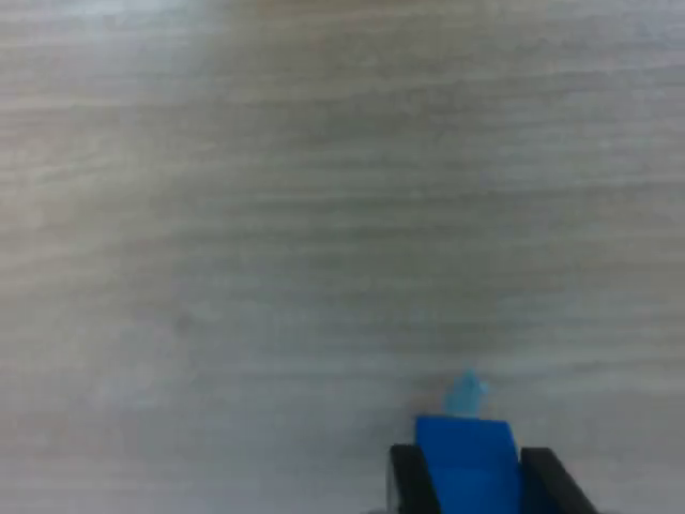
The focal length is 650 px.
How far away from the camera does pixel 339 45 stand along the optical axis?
0.560 ft

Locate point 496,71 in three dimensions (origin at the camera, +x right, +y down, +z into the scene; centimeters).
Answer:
(4.0, -4.9, 17.0)

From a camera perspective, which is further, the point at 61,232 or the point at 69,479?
the point at 69,479

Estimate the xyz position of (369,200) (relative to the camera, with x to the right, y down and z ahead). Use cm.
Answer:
(0.8, -1.6, 18.3)

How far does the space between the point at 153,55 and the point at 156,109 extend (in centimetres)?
1.4

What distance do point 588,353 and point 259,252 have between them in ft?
0.329

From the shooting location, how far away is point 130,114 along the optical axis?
18.0 centimetres

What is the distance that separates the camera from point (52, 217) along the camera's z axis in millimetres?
190

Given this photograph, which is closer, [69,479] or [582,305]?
[582,305]

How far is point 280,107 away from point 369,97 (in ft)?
0.079

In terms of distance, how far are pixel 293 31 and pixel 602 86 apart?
81 millimetres

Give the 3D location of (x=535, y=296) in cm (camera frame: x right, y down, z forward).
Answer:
(5.6, 1.1, 18.8)

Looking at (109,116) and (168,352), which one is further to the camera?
(168,352)

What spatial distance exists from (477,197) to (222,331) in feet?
0.279

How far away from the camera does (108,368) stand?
0.669 ft

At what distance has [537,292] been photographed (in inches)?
7.39

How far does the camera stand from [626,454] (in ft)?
0.662

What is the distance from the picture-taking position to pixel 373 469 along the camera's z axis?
209 mm

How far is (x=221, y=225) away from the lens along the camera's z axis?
0.616 ft

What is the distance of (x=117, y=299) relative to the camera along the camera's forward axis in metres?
0.197
